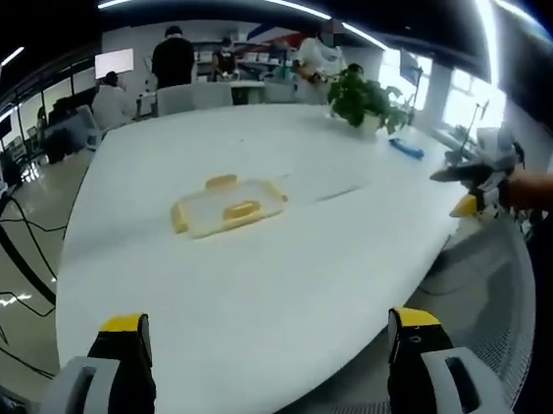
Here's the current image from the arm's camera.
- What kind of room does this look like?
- An office or lab-like workspace.
- What's the z-distance of the point at (121,69) from the camera? Use a full sentence.
- The image puts the point at (121,69) at a depth of 1.609 m.
- Of the point at (403,221) and the white worktop @ (274,276), which one is farther from the camera? Use a full sentence.
- In this photo, of the white worktop @ (274,276) and the point at (403,221), the more distant one is the point at (403,221).
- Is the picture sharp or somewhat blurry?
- Somewhat blurry.
- Which is at less depth: the point at (219,310) or the point at (213,126)? Use a full sentence.
- The point at (219,310) and the point at (213,126) differ in depth, and the closer of them is the point at (219,310).
- Distance of the point at (96,211) from the lens? Use a full sentence.
- The image puts the point at (96,211) at a depth of 0.311 m.
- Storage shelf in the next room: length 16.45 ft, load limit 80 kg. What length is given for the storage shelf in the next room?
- The storage shelf's length is given as 16.45 ft.
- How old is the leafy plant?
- Can't tell from the photo.
